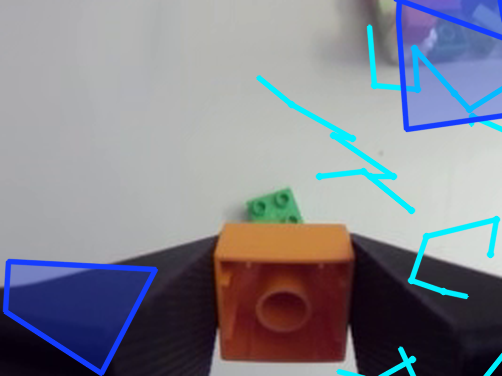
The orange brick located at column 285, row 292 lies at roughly 97 mm from the camera.
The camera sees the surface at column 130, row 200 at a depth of 312 mm.
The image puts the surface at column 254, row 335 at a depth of 104 mm.
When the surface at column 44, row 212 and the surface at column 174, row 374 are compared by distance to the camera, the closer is the surface at column 174, row 374.
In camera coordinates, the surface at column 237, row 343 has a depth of 105 mm.
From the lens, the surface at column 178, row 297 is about 73 mm away.
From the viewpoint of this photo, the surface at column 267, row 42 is 341 mm away.
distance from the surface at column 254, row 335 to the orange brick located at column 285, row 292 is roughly 17 mm
